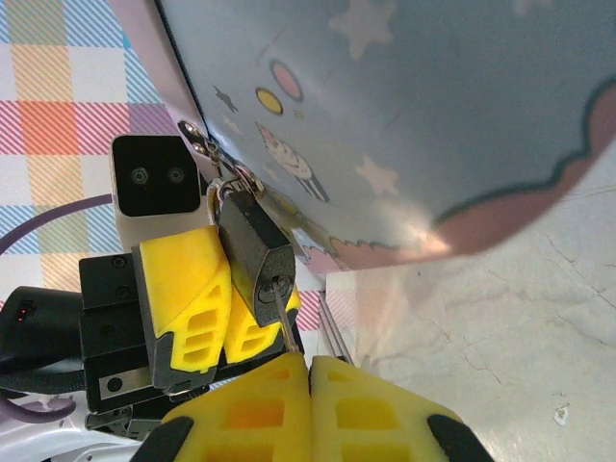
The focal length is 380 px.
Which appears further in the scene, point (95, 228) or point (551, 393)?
point (95, 228)

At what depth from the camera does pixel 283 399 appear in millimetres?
70

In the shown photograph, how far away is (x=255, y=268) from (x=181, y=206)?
115 millimetres

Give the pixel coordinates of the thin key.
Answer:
(286,322)

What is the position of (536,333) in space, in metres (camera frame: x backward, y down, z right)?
(-0.157, 0.042, 0.098)

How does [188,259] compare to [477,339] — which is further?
[477,339]

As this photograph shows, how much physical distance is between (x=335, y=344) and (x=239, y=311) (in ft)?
1.606

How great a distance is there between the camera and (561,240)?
0.470ft

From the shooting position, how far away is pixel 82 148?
25.13 inches

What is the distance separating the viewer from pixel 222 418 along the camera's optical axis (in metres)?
0.066

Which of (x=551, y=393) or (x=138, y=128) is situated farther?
(x=138, y=128)

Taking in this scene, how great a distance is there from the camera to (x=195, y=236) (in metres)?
0.123

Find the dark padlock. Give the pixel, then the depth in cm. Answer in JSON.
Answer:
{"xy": [258, 258], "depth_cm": 10.2}

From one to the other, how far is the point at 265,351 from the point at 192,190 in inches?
3.84

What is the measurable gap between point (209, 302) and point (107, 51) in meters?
0.661

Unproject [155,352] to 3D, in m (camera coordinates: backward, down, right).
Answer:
(-0.125, 0.040, -0.049)

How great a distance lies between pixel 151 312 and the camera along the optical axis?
123mm

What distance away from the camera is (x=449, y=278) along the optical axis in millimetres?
231

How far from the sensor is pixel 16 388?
212mm
